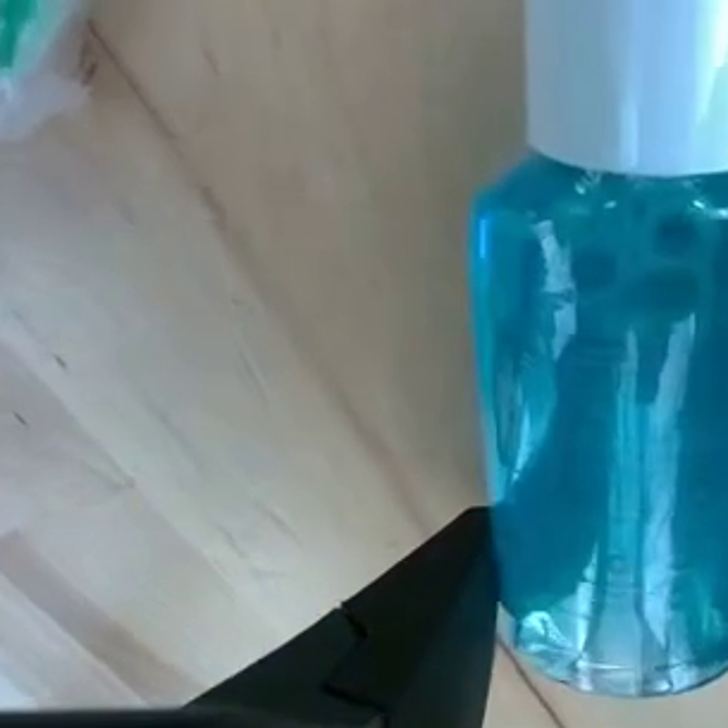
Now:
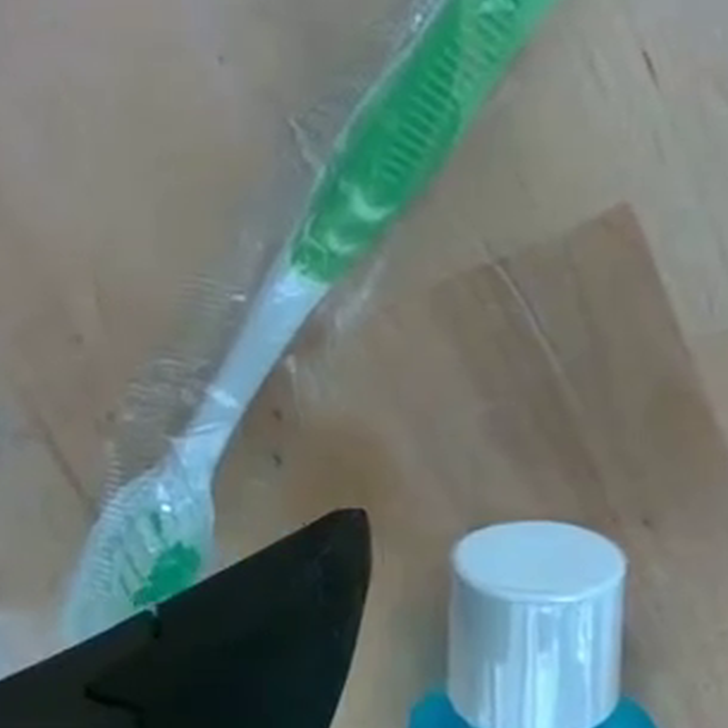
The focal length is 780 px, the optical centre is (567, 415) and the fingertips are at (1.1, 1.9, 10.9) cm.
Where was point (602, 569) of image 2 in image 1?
out of view
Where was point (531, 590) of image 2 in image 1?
out of view
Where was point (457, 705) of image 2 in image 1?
[546, 149]
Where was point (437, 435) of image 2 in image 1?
out of view
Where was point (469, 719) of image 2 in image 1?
[566, 159]
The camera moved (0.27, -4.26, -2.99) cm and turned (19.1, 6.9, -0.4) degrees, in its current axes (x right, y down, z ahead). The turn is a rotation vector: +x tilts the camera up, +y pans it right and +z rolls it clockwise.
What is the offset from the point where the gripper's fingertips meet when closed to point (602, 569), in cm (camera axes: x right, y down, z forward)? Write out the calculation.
In image 1: out of view, so can't triangulate
Depth by eye ≈ 10.2 cm
Right of the camera = (x − centre x) × depth / focal length = (602 − 567) × 10.2 / 780 = 0.5 cm
Down from the camera = (y − centre y) × depth / focal length = (569 − 415) × 10.2 / 780 = 2.0 cm
From the fingertips = (right, down, depth) − fingertips = (0.5, 2.0, 10.2) − (1.1, 1.9, 10.9) = (-0.6, 0.1, -0.7) cm
Between the fingers? yes
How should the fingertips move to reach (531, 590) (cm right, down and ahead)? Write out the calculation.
In image 1: out of view, so can't triangulate
Depth by eye ≈ 9.7 cm
Right of the camera = (x − centre x) × depth / focal length = (531 − 567) × 9.7 / 780 = -0.4 cm
Down from the camera = (y − centre y) × depth / focal length = (590 − 415) × 9.7 / 780 = 2.2 cm
From the fingertips = (right, down, depth) − fingertips = (-0.4, 2.2, 9.7) − (1.1, 1.9, 10.9) = (-1.5, 0.3, -1.2) cm
Between the fingers? yes
